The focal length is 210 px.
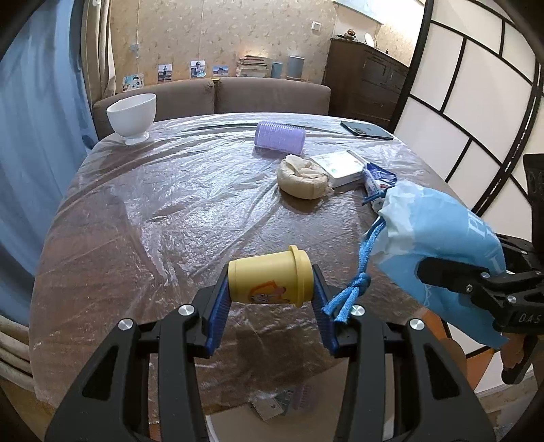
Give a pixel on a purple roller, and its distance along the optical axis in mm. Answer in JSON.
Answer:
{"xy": [281, 138], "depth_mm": 272}

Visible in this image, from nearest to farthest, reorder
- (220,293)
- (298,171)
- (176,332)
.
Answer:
(176,332) → (220,293) → (298,171)

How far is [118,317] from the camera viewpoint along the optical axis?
11.3 centimetres

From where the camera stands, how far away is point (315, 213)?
0.214m

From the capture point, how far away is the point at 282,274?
10.1cm

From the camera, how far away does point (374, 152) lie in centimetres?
35.0

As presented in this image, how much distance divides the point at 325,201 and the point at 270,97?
1507 millimetres

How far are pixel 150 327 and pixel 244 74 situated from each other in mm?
1809

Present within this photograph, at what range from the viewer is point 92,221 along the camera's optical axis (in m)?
0.163

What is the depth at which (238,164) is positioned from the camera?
0.837 ft

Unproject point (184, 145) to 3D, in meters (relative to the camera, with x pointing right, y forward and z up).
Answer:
(-0.126, 0.277, 0.114)

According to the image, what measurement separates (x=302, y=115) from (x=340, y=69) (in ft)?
5.234

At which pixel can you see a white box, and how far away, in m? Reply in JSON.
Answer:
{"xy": [340, 163], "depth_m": 0.259}

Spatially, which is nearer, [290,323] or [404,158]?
[290,323]

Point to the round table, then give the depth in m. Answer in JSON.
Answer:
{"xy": [152, 221], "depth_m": 0.177}

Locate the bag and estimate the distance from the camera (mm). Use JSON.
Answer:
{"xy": [439, 245], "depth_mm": 86}

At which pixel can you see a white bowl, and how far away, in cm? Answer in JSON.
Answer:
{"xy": [132, 114], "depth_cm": 22.4}

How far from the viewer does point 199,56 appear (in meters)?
1.209

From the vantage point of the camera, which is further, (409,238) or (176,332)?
(409,238)

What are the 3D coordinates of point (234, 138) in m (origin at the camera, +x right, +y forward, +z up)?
(-0.055, 0.302, 0.127)

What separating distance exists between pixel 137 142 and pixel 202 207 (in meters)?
0.200

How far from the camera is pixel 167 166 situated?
0.237m

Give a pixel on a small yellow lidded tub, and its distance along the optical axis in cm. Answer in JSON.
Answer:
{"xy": [270, 279], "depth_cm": 10.0}
